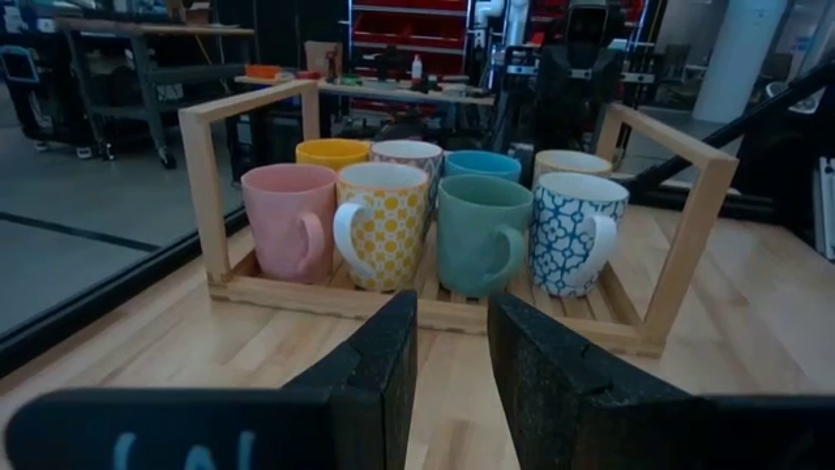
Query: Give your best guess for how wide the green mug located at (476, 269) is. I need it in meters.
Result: From the image, the width of the green mug located at (476, 269) is estimated at 0.077 m.
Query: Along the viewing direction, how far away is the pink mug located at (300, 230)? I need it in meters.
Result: Looking through the camera, the pink mug located at (300, 230) is about 0.368 m away.
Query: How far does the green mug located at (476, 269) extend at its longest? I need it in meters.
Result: A ruler laid along the green mug located at (476, 269) would read about 0.119 m.
